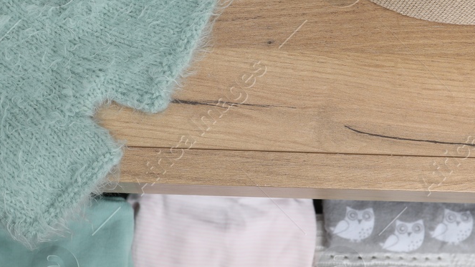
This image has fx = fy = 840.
Q: What distance is the pink folded garment at (221,251) from the camera at? Reply in plain English.
A: Close to 25.3 inches.
Q: Assess if the surface at (132,173) is at a larger distance from the camera than the mint green folded clothing at (39,265).
A: no
Q: depth of the surface at (448,65)
Reply in plain English.
A: About 18.9 inches from the camera.
